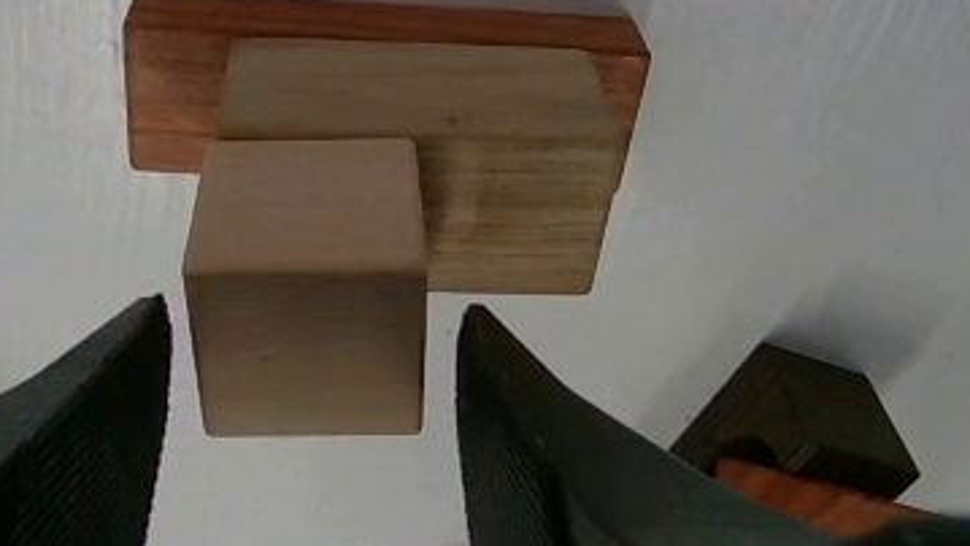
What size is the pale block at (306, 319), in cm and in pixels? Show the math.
Physical size ~ 4.0 cm
Edges: (303, 140), (308, 435)
Size in the image = sqrt((308 - 303)**2 + (435 - 140)**2) = 295 px
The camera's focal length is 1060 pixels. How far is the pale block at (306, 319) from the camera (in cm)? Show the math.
Distance = focal length * physical size / size in the image = 1060 * 4.0 / 295 = 14.4 cm
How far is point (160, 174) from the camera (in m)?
0.209
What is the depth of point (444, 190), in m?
0.156
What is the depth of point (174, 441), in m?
0.255
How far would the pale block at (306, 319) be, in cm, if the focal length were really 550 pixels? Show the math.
Distance = focal length * physical size / size in the image = 550 * 4.0 / 295 = 7.5 cm
